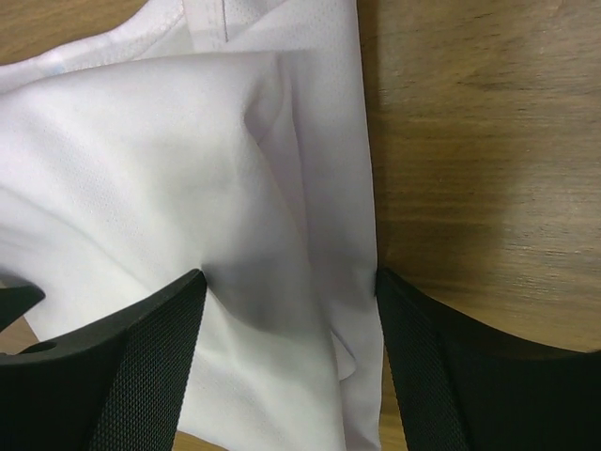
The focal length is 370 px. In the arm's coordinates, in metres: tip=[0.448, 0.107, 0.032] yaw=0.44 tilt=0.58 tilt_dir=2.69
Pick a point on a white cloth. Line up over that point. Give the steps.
White cloth: pixel (203, 146)
Spot straight below the gripper: (288, 276)
Offset right in the picture: about -0.026 m
Offset up in the picture: about 0.053 m
Picture right, in the arm's axes = (cos(yaw), sin(yaw)) = (cos(0.44), sin(0.44)) = (0.905, 0.426)
Picture up, in the arm's axes = (-sin(yaw), cos(yaw)) = (-0.426, 0.905)
Move = offset right * picture right + offset up * picture up = -0.026 * (0.905, 0.426) + 0.053 * (-0.426, 0.905) = (-0.046, 0.037) m
Goal = tip + move = (0.448, 0.107) + (-0.046, 0.037) = (0.402, 0.144) m
Distance to move = sqrt((-0.046)^2 + 0.037^2) = 0.059 m
Lined up to begin with (within 0.02 m)? 0.059 >= 0.02, so no
